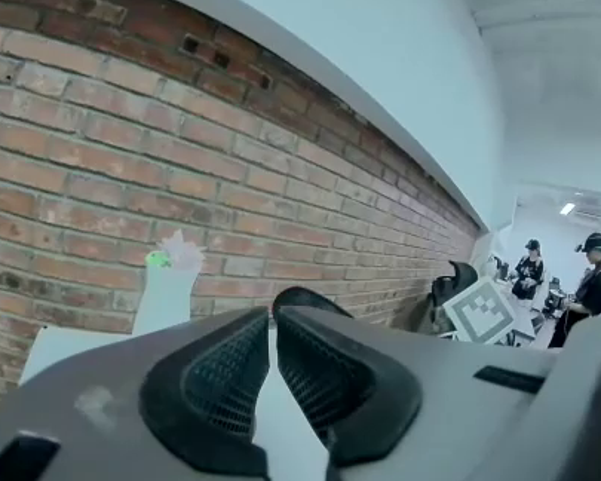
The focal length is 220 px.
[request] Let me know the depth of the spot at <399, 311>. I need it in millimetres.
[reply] The spot at <399, 311> sits about 1363 millimetres away.
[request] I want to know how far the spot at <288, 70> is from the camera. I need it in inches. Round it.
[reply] It's roughly 19 inches from the lens.
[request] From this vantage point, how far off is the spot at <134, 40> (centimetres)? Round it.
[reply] The depth is 25 centimetres.
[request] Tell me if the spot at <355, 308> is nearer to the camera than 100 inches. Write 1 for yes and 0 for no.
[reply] 1
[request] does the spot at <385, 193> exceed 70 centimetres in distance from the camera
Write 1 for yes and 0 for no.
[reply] 1
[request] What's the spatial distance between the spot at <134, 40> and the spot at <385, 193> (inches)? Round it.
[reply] It comes to 37 inches.
